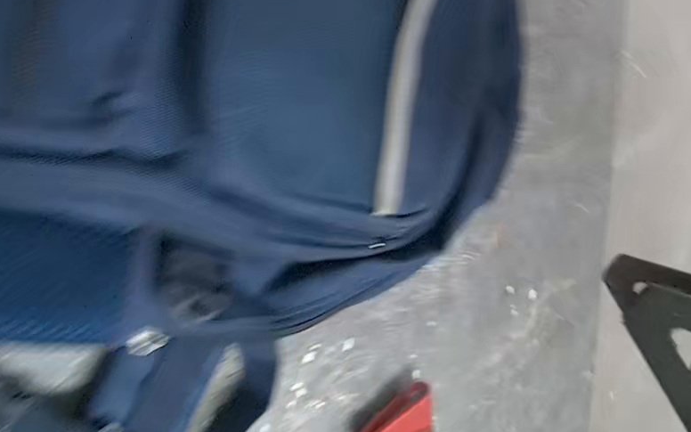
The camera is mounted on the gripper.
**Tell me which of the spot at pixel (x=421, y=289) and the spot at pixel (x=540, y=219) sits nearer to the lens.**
the spot at pixel (x=421, y=289)

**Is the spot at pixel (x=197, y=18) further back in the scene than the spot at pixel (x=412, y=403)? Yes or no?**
no

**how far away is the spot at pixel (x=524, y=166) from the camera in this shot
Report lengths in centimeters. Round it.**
about 57 centimeters

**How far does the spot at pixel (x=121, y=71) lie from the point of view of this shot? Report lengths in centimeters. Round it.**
about 20 centimeters

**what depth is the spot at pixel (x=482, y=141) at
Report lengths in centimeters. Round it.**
about 35 centimeters

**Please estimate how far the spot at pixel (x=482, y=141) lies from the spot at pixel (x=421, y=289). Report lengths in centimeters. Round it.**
about 14 centimeters

